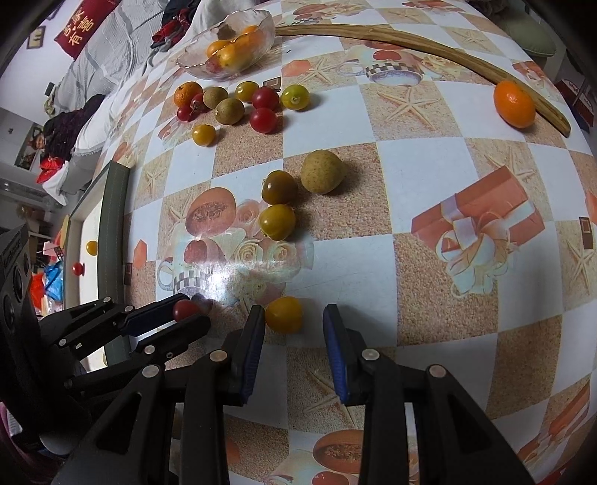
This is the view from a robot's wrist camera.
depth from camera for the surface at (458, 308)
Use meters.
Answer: 0.101
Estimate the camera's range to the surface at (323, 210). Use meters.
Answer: 0.138
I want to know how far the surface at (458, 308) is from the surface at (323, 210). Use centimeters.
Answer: 10.0
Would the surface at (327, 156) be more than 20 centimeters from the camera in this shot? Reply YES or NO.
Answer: NO.
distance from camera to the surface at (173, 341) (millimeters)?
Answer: 120
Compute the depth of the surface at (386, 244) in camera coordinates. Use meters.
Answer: 0.121
